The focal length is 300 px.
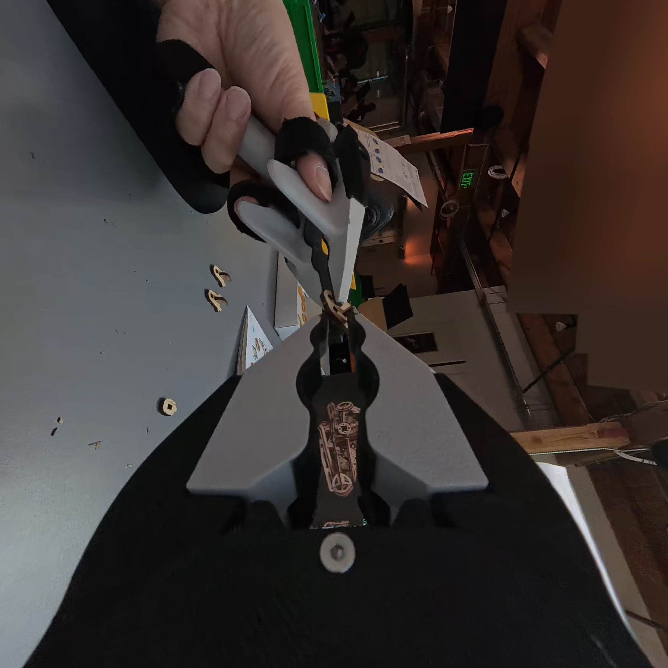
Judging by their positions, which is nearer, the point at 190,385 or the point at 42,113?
the point at 42,113

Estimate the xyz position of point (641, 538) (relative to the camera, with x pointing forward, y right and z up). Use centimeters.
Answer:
(302.4, 325.9, -217.0)

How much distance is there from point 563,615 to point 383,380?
0.197 feet

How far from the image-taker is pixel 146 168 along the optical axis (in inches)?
7.90

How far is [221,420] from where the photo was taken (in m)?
0.080

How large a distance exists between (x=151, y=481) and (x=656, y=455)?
3359 millimetres

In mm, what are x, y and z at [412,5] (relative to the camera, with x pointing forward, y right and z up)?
(4941, 1258, 5236)

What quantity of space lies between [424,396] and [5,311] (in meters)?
0.149

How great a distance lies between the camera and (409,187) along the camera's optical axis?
1.255 metres

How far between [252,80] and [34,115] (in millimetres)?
102

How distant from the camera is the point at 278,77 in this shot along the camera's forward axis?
0.564 ft

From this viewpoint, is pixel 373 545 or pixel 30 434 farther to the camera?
pixel 30 434

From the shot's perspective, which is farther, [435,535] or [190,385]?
[190,385]

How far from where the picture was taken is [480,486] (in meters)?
0.062

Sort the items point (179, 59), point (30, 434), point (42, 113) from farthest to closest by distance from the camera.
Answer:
1. point (179, 59)
2. point (42, 113)
3. point (30, 434)

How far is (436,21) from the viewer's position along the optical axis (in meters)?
4.969

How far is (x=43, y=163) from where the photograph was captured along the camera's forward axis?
0.135m

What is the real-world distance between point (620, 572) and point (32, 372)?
15.994 ft

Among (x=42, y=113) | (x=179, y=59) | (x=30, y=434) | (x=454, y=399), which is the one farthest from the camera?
(x=179, y=59)

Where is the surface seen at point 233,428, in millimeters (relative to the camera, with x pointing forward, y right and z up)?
(77, -26, -25)

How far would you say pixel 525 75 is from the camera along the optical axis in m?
4.111

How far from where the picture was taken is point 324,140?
0.559 feet

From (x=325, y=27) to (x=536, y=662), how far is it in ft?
22.438
